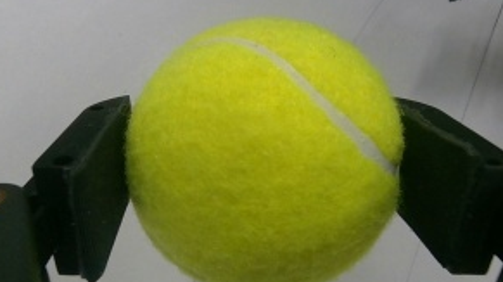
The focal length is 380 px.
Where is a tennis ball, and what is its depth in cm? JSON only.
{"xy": [265, 141], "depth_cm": 7.9}
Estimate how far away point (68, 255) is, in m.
0.081
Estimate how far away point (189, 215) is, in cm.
8.5
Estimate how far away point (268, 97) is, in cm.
8.0
